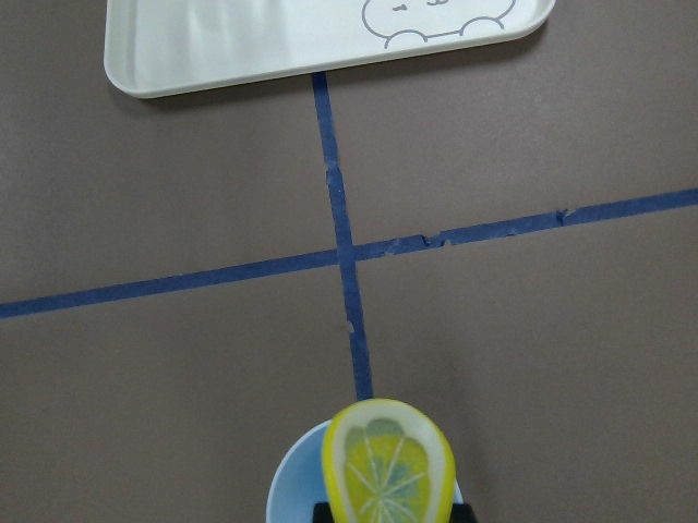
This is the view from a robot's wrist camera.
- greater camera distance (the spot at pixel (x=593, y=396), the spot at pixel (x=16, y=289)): The spot at pixel (x=16, y=289).
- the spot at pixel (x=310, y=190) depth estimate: 320 millimeters.
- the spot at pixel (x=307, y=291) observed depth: 304 millimeters.
